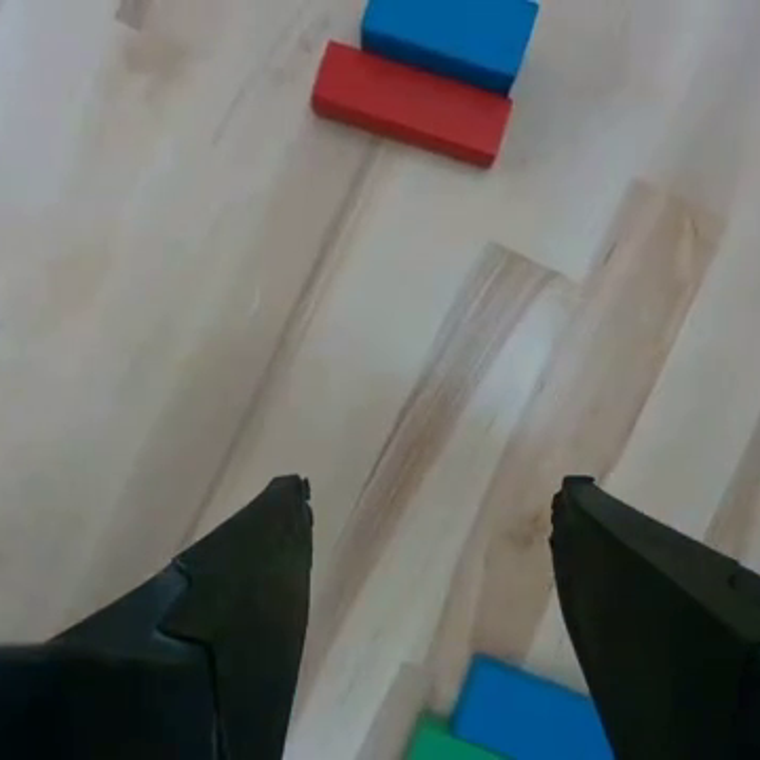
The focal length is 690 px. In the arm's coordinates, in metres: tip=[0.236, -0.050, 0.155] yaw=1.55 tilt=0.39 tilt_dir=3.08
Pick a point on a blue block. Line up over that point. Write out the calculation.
Blue block: pixel (526, 718)
Where the gripper would land: (392, 453)
Gap right in the picture ≈ 0.049 m
Gap up in the picture ≈ -0.100 m
Picture right, in the arm's axes = (cos(yaw), sin(yaw)) = (cos(1.55), sin(1.55)) = (0.021, 1.000)
Picture up, in the arm's axes = (-sin(yaw), cos(yaw)) = (-1.000, 0.021)
Move = gap right × picture right + gap up × picture up = 0.049 × (0.021, 1.000) + (-0.100) × (-1.000, 0.021) = (0.101, 0.047) m
New position = tip + move = (0.236, -0.050) + (0.101, 0.047) = (0.337, -0.003) m
Length of the move = √(0.101² + 0.047²) = 0.111 m
Lined up already (within 0.02 m)? 0.111 ≥ 0.02, so no
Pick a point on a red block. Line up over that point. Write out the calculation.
Red block: pixel (423, 108)
Where the gripper would land: (392, 453)
Gap right in the picture ≈ 0.011 m
Gap up in the picture ≈ 0.132 m
Picture right, in the arm's axes = (cos(yaw), sin(yaw)) = (cos(1.55), sin(1.55)) = (0.021, 1.000)
Picture up, in the arm's axes = (-sin(yaw), cos(yaw)) = (-1.000, 0.021)
Move = gap right × picture right + gap up × picture up = 0.011 × (0.021, 1.000) + 0.132 × (-1.000, 0.021) = (-0.132, 0.014) m
New position = tip + move = (0.236, -0.050) + (-0.132, 0.014) = (0.104, -0.036) m
Length of the move = √((-0.132)² + 0.014²) = 0.133 m
Lined up already (within 0.02 m)? 0.133 ≥ 0.02, so no
